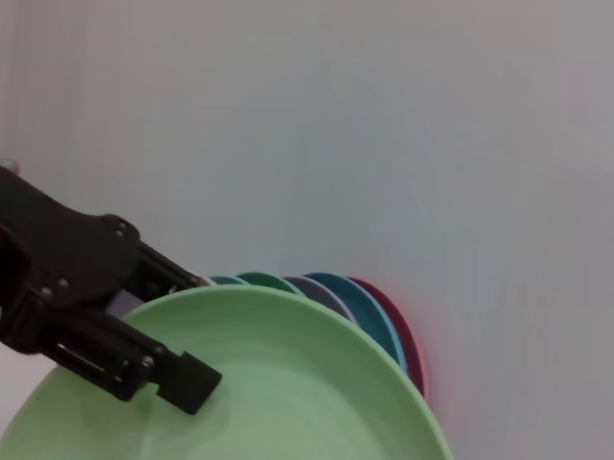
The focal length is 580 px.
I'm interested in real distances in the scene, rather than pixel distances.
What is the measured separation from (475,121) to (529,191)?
7.2cm

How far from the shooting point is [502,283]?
0.46 meters

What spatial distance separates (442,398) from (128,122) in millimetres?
509

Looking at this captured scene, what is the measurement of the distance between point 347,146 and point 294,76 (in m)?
0.10

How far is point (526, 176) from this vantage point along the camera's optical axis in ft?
1.47

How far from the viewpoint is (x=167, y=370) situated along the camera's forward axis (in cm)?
26.0

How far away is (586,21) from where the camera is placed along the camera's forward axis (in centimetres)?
42.3

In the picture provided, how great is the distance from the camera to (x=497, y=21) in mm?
461

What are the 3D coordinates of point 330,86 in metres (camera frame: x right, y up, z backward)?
(0.016, 0.138, -0.556)

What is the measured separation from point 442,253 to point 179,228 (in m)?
0.33

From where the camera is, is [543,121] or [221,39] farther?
[221,39]

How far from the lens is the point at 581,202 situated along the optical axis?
0.42 meters

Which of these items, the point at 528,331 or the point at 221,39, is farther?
the point at 221,39

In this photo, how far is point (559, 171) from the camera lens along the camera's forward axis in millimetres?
433

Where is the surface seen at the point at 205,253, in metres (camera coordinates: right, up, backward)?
(-0.122, -0.025, -0.657)

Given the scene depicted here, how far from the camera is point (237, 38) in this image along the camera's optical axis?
62.6cm

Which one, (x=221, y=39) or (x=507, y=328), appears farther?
(x=221, y=39)
